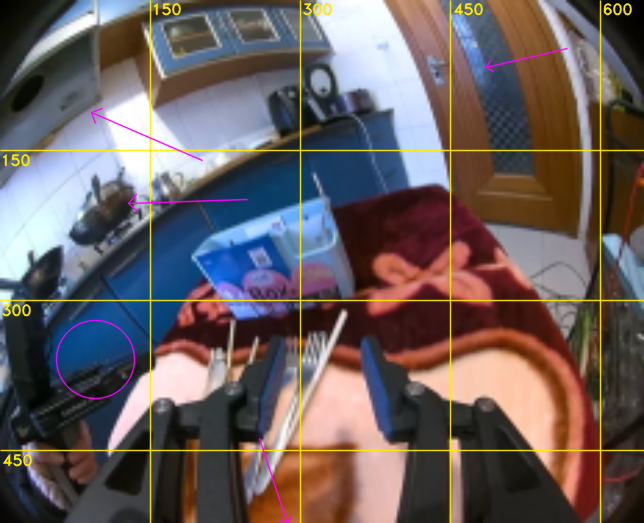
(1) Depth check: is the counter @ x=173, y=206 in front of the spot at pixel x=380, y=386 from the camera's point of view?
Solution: No.
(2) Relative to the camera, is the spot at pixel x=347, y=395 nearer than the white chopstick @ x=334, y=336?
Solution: Yes.
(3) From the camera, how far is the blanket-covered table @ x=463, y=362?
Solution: 17.2 cm.
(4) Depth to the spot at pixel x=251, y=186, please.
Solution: 77.1 cm.
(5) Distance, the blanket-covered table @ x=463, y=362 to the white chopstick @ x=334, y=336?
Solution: 12.9 cm.
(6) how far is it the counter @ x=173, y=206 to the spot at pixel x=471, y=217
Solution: 72.7 cm.
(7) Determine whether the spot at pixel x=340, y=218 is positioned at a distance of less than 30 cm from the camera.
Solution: No.
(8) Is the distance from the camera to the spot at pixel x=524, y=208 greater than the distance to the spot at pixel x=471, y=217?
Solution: Yes.
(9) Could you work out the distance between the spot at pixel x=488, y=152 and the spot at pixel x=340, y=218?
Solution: 112.0 cm.
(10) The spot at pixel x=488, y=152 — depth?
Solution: 97.8 cm.
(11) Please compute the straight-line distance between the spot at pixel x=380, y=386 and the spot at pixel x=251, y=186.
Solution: 81.6 cm.
